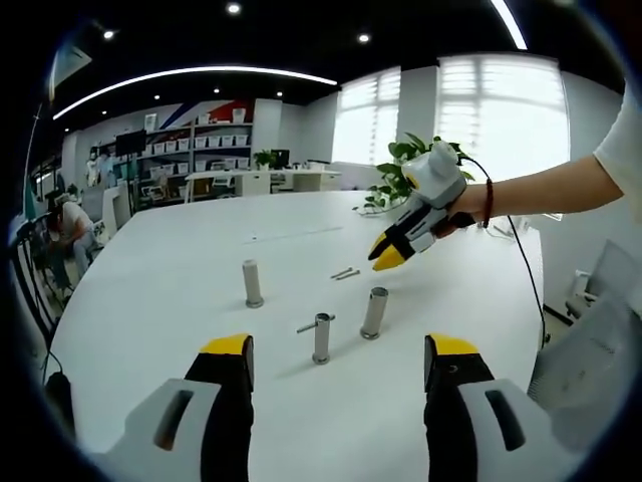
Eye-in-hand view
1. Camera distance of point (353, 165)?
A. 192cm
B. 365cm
B
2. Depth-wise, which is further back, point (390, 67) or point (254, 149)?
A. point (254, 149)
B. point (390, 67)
A
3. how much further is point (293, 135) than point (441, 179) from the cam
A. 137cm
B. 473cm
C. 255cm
B
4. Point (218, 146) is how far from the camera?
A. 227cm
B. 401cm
B
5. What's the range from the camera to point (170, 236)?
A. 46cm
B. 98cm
A
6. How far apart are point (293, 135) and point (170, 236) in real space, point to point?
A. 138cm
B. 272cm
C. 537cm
C
